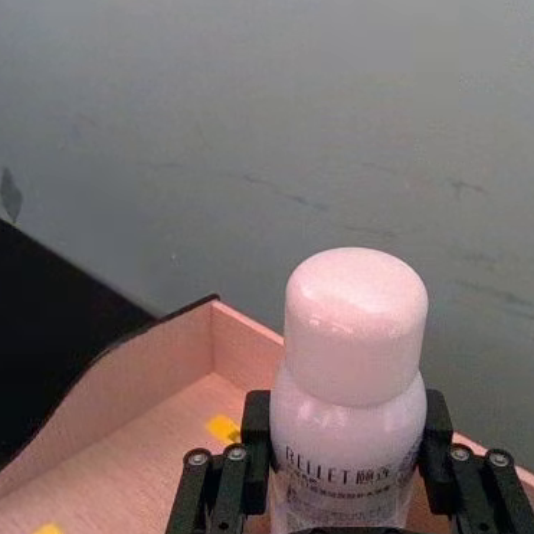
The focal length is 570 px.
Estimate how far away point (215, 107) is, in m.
0.434
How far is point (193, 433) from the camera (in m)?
0.326
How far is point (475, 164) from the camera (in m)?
0.313
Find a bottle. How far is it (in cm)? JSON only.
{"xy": [347, 397], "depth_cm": 12.7}
